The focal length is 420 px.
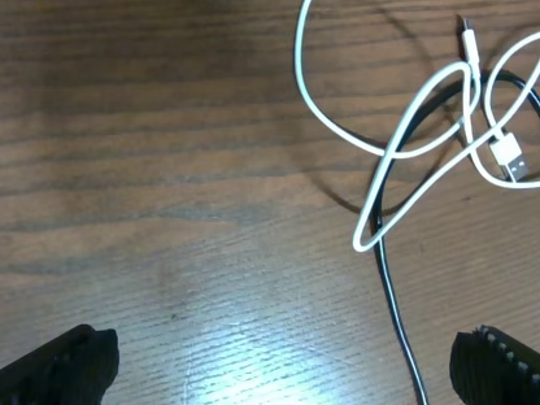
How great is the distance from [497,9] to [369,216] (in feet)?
0.453

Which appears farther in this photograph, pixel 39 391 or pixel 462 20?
pixel 462 20

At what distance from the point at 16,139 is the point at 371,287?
0.180 meters

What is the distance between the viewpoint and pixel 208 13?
0.195 m

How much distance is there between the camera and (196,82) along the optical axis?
195mm

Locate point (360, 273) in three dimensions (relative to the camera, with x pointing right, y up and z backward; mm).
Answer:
(47, -37, -218)

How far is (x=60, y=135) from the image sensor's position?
184mm

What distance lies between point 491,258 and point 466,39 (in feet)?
0.403

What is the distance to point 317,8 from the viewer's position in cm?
20.6

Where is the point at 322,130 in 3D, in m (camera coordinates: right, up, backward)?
(0.026, 0.036, -0.210)

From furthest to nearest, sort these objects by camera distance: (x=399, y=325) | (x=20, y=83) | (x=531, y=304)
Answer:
(x=531, y=304) → (x=399, y=325) → (x=20, y=83)

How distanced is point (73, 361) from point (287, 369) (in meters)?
0.146

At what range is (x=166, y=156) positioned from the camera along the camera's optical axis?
194mm

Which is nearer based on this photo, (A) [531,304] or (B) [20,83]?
(B) [20,83]

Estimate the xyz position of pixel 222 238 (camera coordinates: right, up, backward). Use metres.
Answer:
(-0.022, -0.017, -0.201)

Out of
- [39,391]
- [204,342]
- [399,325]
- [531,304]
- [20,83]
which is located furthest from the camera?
[531,304]

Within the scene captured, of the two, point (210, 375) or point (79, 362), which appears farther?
point (210, 375)

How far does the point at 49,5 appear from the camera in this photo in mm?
181

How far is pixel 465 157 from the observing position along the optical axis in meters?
0.229

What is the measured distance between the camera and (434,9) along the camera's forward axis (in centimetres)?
22.0

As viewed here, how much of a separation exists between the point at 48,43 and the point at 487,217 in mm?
236

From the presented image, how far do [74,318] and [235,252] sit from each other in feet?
0.251

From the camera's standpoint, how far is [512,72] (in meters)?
0.233
